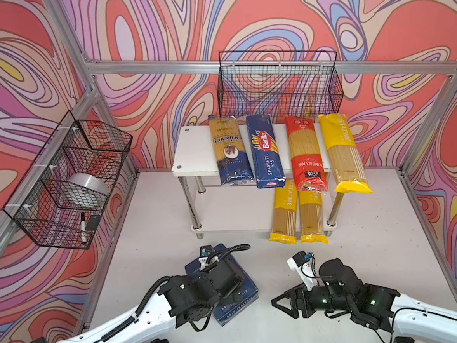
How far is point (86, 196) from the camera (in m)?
0.728
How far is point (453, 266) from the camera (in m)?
0.987
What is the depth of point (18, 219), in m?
0.616
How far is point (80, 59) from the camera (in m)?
0.868
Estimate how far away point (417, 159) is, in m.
1.213
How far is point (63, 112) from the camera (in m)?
0.789
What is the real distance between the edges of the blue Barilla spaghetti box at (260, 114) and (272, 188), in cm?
26.0
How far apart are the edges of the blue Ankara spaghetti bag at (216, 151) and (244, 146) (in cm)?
8.0
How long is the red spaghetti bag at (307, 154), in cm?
27.0
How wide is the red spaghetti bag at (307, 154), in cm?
9.3
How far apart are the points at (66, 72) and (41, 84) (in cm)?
13.1
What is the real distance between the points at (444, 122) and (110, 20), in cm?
115.2
